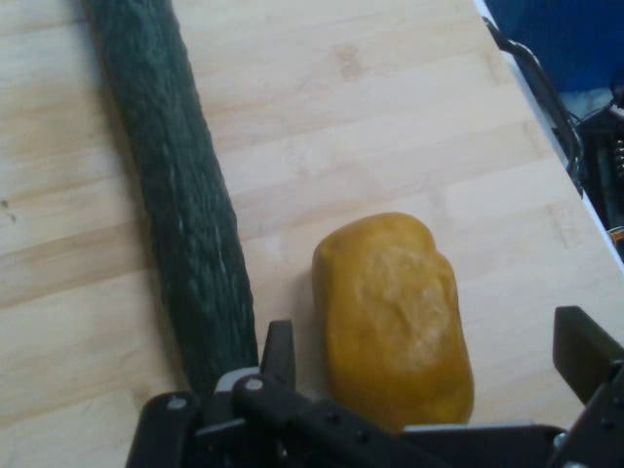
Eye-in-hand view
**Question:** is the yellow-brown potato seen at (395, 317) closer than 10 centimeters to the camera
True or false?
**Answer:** False.

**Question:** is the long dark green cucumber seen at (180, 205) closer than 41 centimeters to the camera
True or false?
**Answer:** True.

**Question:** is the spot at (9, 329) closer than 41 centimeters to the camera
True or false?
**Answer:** True.

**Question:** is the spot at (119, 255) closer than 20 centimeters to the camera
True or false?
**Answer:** False.

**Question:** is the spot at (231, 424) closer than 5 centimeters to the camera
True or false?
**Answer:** False.

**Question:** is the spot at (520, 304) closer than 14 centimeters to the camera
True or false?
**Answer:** False.

